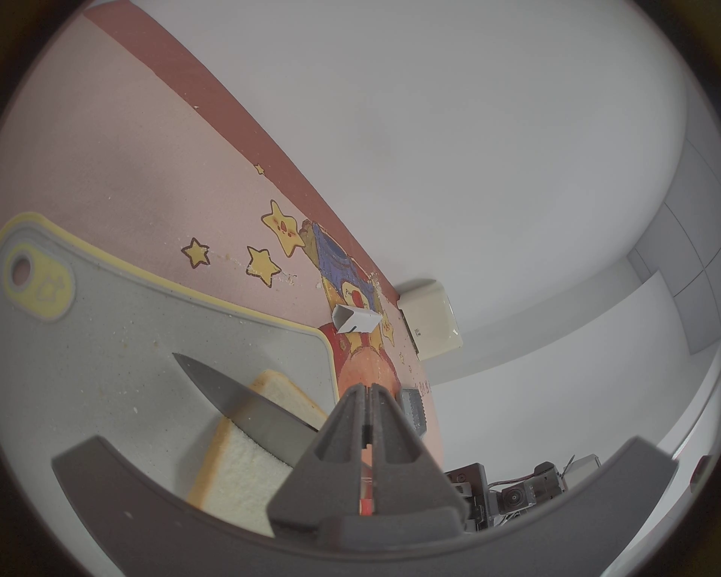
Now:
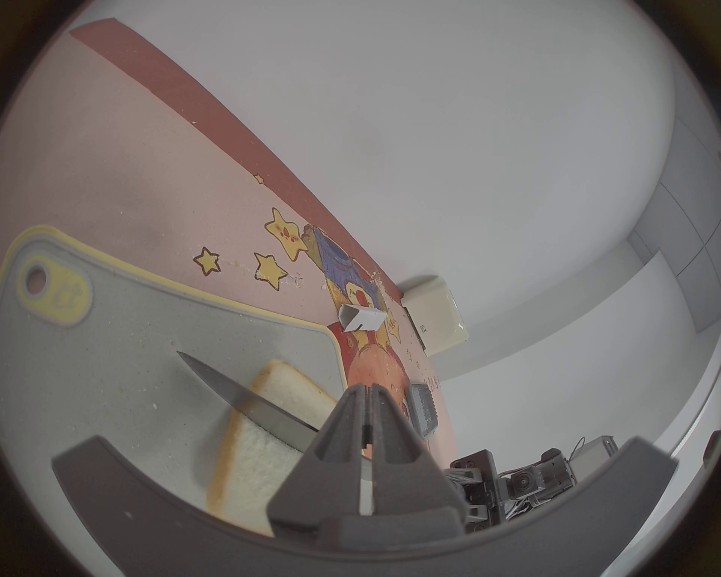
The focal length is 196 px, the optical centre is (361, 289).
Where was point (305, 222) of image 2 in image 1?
[304, 217]
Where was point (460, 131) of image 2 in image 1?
[470, 135]
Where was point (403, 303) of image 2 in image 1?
[399, 306]
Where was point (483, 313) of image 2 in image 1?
[478, 320]
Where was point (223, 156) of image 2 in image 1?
[223, 143]
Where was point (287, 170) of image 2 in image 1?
[290, 162]
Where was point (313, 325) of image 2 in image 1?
[306, 329]
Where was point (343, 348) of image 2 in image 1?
[335, 351]
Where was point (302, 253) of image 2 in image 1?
[298, 248]
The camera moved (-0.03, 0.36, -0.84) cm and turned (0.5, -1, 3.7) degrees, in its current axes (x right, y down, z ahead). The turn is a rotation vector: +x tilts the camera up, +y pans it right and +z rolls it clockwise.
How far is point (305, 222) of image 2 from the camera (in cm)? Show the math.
Match in image 1: (304, 217)
Lens distortion: small
With the camera's turn undone = (304, 217) rotated by (-0.5, 1, -3.7) degrees = (303, 223)
Shift in x = 303 - 305 = -2 px, too small to triangulate
Estimated depth ~ 27.7 cm
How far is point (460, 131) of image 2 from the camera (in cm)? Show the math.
Match in image 1: (470, 135)
Lens distortion: too large to triangulate
Estimated depth ~ 28.4 cm
